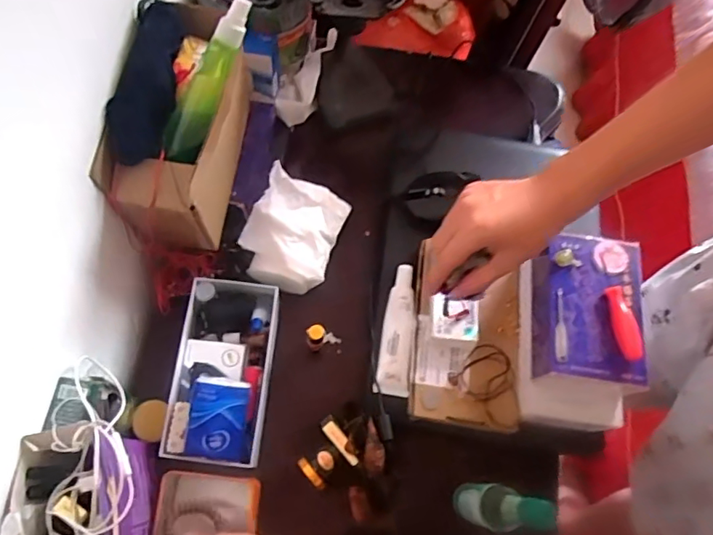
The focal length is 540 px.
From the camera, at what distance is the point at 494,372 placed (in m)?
0.578

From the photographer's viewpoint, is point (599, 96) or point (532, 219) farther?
point (599, 96)

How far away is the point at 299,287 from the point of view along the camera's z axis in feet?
2.024

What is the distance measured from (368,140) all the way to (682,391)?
0.456 m

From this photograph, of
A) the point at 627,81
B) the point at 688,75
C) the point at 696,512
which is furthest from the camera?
the point at 627,81

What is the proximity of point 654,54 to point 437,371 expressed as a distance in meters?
1.136

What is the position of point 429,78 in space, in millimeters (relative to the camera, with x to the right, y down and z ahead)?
(97, -257, 742)

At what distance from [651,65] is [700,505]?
109.1 centimetres

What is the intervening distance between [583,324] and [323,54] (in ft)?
1.600

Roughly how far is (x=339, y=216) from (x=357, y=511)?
12.88 inches

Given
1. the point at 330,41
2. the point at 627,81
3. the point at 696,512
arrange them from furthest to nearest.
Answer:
the point at 627,81 > the point at 330,41 > the point at 696,512

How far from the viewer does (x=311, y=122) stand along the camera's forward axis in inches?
29.05

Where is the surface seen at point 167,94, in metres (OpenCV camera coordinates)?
(-0.170, -0.156, 0.470)

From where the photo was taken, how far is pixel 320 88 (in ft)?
2.412

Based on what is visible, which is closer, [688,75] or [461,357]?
[688,75]

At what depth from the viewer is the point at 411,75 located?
0.738 metres

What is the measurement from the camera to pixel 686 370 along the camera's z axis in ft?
1.888

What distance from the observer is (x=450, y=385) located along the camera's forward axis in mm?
571

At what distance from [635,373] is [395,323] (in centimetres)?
23.0

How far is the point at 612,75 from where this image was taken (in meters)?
1.474

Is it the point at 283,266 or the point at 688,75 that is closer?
the point at 688,75

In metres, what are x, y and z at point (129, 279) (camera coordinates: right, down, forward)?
(-0.248, 0.013, 0.566)

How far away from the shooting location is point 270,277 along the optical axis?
2.011 feet
